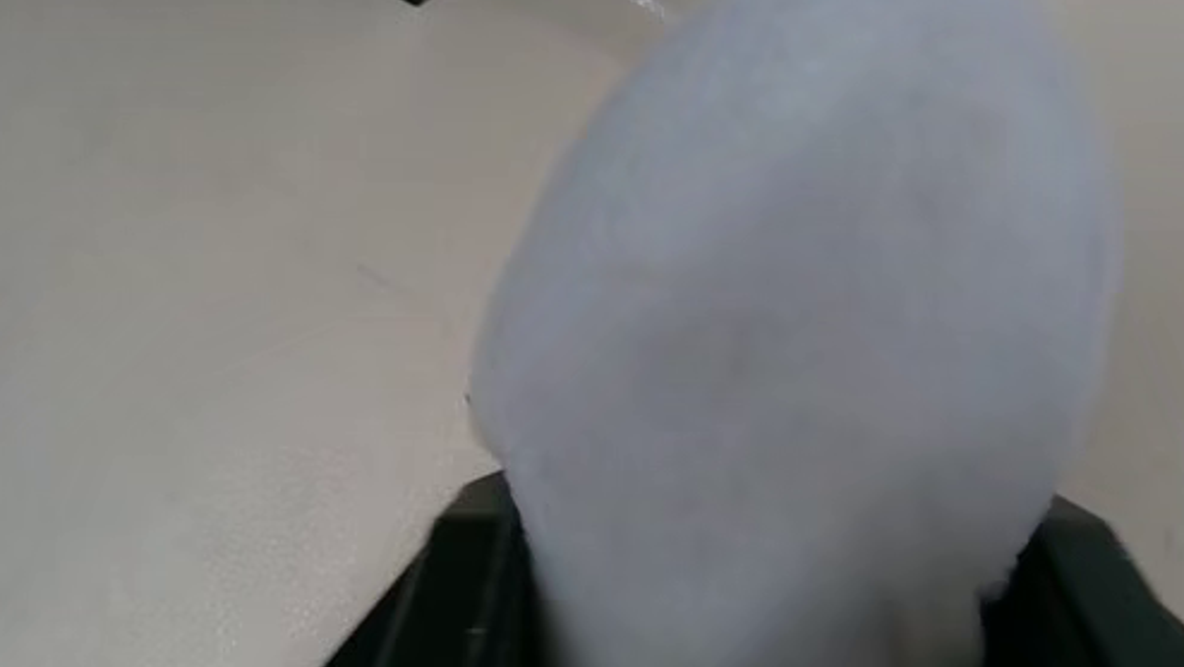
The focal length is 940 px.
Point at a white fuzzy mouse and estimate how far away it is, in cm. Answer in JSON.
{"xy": [794, 341], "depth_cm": 6.3}
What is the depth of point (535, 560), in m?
0.072
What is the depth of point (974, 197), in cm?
6.6
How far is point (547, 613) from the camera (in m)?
0.072
